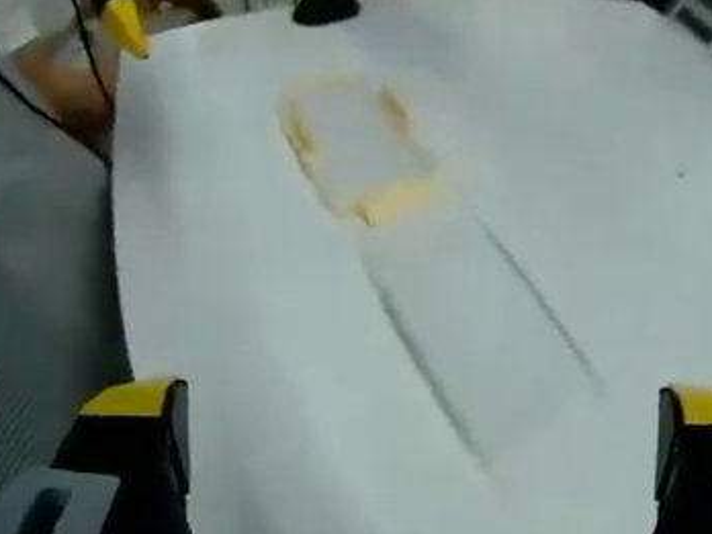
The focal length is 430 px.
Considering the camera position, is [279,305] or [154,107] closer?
[279,305]

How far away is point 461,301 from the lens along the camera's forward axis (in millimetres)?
305

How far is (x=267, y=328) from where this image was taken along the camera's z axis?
28.8 cm

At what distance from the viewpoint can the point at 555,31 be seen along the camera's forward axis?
1.909ft

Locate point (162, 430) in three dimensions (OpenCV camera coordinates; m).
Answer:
(-0.045, 0.039, 0.088)

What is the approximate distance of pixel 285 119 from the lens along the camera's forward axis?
405 millimetres

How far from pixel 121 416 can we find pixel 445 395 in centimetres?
21.3

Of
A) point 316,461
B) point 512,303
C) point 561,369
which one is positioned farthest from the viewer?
point 512,303

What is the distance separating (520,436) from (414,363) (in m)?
0.086

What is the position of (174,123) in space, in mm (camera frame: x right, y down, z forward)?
(-188, -137, 398)

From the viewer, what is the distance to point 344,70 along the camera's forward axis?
0.461 meters

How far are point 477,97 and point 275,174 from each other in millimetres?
249

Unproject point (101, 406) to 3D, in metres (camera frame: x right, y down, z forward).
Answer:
(-0.066, 0.038, 0.093)

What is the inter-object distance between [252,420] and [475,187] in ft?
0.867

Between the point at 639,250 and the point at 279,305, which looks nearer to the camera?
the point at 279,305

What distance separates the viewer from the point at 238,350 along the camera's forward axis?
10.93 inches

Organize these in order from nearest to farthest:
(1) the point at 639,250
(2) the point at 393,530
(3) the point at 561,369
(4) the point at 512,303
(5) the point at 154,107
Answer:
1. (2) the point at 393,530
2. (3) the point at 561,369
3. (4) the point at 512,303
4. (1) the point at 639,250
5. (5) the point at 154,107

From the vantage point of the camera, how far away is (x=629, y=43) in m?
0.600

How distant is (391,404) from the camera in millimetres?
263

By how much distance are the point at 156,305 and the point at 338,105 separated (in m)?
0.265

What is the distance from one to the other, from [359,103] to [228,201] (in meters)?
0.177

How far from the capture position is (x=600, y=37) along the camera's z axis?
0.595 meters

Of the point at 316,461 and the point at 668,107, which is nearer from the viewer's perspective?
the point at 316,461
